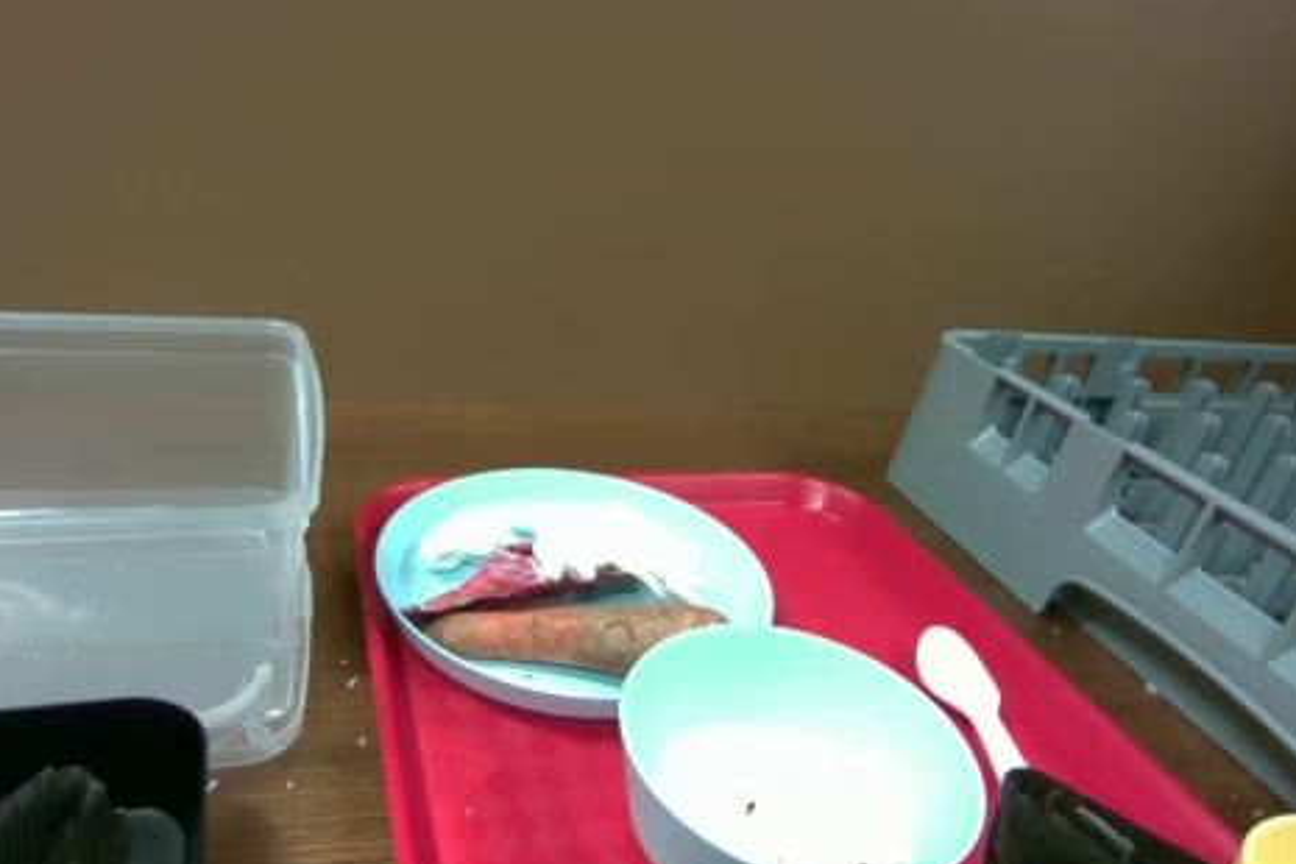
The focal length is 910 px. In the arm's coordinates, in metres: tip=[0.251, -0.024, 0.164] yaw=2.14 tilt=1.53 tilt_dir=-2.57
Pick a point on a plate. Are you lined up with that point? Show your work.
Plate: pixel (550, 689)
Going straight down, the gripper lands: below the picture
Error right in the picture: about 0.017 m
Error up in the picture: about 0.220 m
Picture right, in the arm's axes = (cos(yaw), sin(yaw)) = (cos(2.14), sin(2.14)) = (-0.539, 0.842)
Picture up, in the arm's axes = (-sin(yaw), cos(yaw)) = (-0.842, -0.539)
Move = error right * picture right + error up * picture up = 0.017 * (-0.539, 0.842) + 0.220 * (-0.842, -0.539) = (-0.194, -0.104) m
Target = tip + move = (0.251, -0.024) + (-0.194, -0.104) = (0.057, -0.128) m
Distance to move = sqrt((-0.194)^2 + (-0.104)^2) = 0.220 m
Lined up (within 0.02 m)? 0.220 >= 0.02, so no
